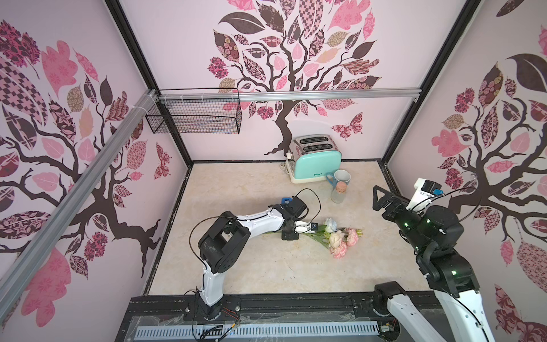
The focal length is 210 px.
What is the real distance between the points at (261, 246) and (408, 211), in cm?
59.6
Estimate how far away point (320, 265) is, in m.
0.857
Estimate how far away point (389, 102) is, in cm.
101.6
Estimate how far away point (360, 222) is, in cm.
97.8
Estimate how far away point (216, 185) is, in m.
1.123
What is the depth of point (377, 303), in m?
0.671
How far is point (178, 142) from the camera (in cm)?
111.6
